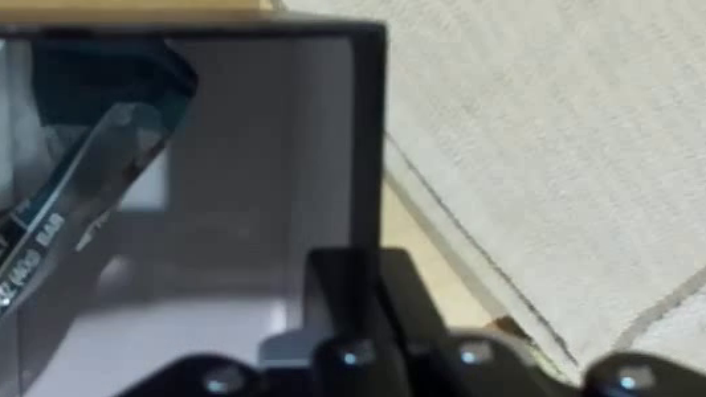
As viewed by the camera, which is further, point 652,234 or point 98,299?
point 652,234

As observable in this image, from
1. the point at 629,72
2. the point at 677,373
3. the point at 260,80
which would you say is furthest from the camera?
the point at 629,72

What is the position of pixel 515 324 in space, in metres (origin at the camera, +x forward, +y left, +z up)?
(0.309, -0.049, -0.039)

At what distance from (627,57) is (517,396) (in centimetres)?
19.0

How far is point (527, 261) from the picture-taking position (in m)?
0.302

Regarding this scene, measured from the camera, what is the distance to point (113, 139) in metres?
0.203

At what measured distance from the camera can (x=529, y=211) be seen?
11.75 inches

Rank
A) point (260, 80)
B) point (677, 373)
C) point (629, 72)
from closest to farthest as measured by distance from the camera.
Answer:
point (677, 373)
point (260, 80)
point (629, 72)

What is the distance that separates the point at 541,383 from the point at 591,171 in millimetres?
179

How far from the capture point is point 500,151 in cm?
29.2

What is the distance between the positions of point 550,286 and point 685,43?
7.9cm

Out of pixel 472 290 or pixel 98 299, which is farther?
pixel 472 290

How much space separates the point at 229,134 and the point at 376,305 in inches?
4.65

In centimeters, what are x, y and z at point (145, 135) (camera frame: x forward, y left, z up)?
(20.6, 4.5, 1.4)

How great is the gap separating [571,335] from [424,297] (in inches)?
6.64

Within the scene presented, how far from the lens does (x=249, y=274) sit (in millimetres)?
266

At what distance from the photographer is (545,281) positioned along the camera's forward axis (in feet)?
1.000

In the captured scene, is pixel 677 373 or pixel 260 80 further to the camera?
pixel 260 80

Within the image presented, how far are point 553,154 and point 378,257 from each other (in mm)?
143

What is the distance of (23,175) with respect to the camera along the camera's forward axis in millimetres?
242

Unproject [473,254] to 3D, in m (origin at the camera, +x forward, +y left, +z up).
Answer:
(0.299, -0.035, -0.017)

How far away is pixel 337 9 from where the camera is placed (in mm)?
273

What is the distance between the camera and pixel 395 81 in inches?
11.09
